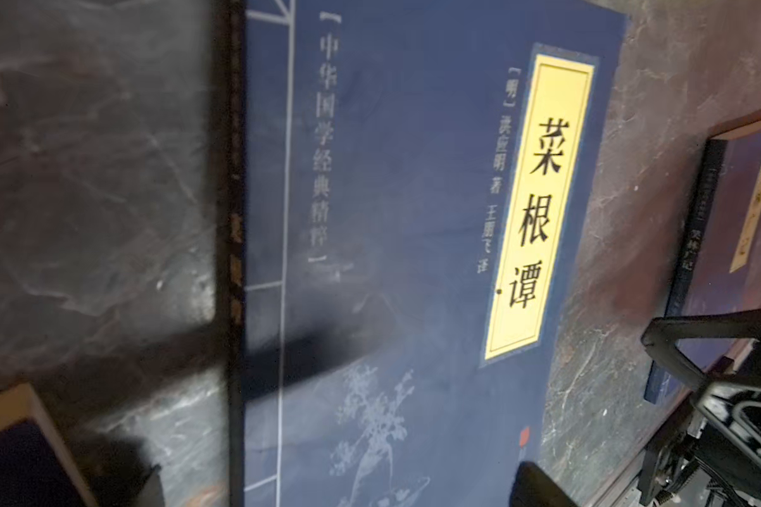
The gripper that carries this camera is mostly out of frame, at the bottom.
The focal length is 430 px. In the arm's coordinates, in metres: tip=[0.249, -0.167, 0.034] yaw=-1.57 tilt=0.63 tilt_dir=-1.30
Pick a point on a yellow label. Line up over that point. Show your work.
Yellow label: pixel (559, 88)
Where the gripper would land: (292, 442)
Error right in the image ~ 0.095 m
Error up in the image ~ 0.081 m
Image right, in the arm's axes = (cos(yaw), sin(yaw)) = (cos(-1.57), sin(-1.57)) = (0.001, -1.000)
Image up, in the arm's axes = (-sin(yaw), cos(yaw)) = (1.000, 0.001)
Move = error right * image right + error up * image up = 0.095 * (0.001, -1.000) + 0.081 * (1.000, 0.001) = (0.081, -0.095) m
Goal = tip + move = (0.249, -0.167) + (0.081, -0.095) = (0.330, -0.262) m
Length of the move = sqrt(0.081**2 + (-0.095)**2) = 0.125 m
Lined up to begin with (within 0.02 m)? 0.125 >= 0.02, so no
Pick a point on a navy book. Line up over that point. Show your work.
Navy book: pixel (420, 88)
Where the gripper would land: (292, 442)
Error right in the image ~ 0.036 m
Error up in the image ~ 0.080 m
Image right, in the arm's axes = (cos(yaw), sin(yaw)) = (cos(-1.57), sin(-1.57)) = (0.001, -1.000)
Image up, in the arm's axes = (-sin(yaw), cos(yaw)) = (1.000, 0.001)
Move = error right * image right + error up * image up = 0.036 * (0.001, -1.000) + 0.080 * (1.000, 0.001) = (0.080, -0.036) m
Goal = tip + move = (0.249, -0.167) + (0.080, -0.036) = (0.329, -0.203) m
Length of the move = sqrt(0.080**2 + (-0.036)**2) = 0.088 m
Lined up to begin with (within 0.02 m)? 0.088 >= 0.02, so no
